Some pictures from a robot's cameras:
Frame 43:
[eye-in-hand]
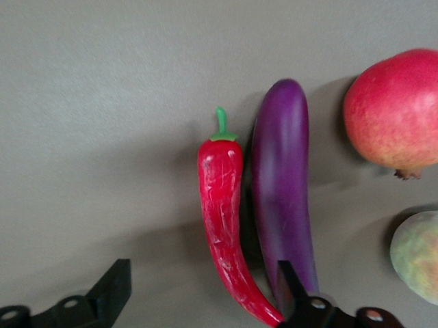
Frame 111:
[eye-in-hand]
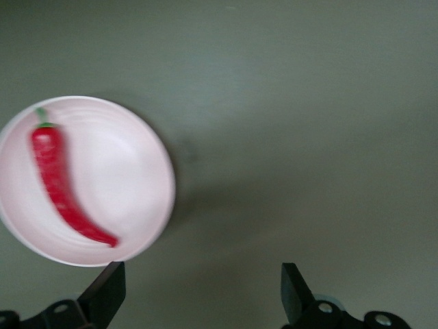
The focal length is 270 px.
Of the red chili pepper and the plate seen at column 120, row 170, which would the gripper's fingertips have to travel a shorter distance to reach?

The plate

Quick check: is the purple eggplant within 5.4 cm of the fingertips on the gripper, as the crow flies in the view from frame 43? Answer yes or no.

No

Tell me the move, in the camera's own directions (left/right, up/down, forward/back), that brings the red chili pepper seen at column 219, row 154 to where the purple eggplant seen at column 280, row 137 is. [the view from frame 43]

3.9 cm right / 1.1 cm up / 0.4 cm back

